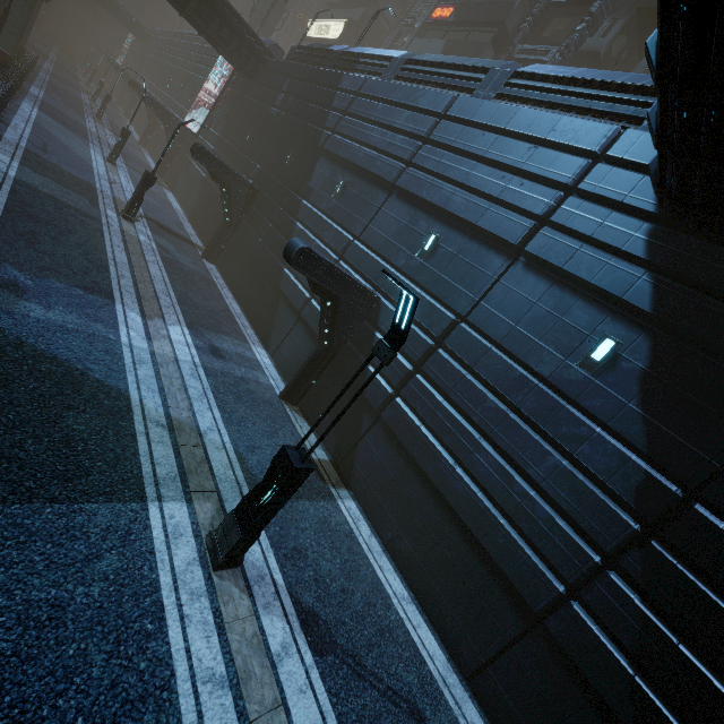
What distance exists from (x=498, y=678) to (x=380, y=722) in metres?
2.99

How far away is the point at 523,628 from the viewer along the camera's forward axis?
744 cm

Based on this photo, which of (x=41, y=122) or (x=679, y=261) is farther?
(x=41, y=122)

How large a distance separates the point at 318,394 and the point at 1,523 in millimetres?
8829

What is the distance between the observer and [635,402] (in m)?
7.34

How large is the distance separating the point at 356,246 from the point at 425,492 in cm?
898

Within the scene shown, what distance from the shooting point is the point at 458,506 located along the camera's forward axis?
8688 mm

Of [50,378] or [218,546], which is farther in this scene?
[50,378]

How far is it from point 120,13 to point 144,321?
75.9 m

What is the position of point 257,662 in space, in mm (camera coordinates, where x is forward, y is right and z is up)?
(5441, -1573, -4515)

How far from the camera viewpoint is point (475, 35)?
2720 cm

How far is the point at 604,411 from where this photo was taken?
761 cm

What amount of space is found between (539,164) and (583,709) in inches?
480

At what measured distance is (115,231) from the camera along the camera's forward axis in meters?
15.4

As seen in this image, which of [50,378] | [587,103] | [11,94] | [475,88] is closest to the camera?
[50,378]

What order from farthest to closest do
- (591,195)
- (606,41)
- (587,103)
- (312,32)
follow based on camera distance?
(312,32) > (606,41) > (587,103) > (591,195)

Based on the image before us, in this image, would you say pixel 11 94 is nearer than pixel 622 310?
No

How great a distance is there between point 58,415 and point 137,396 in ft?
5.78

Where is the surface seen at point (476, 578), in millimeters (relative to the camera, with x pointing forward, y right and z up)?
(8211, 2604, -4914)

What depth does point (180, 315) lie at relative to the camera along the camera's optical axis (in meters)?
13.0

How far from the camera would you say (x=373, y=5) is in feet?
142

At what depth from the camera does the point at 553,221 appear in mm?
9195

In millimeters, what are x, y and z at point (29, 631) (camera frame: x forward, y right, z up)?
(4160, -3816, -3101)
